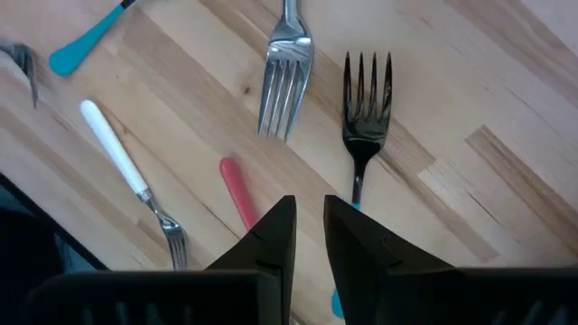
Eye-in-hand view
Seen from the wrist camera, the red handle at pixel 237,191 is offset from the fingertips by 1.8 in left.
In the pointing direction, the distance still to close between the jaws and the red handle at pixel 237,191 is 3.6 in.
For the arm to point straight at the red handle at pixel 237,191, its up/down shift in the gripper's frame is 1.5 in down.
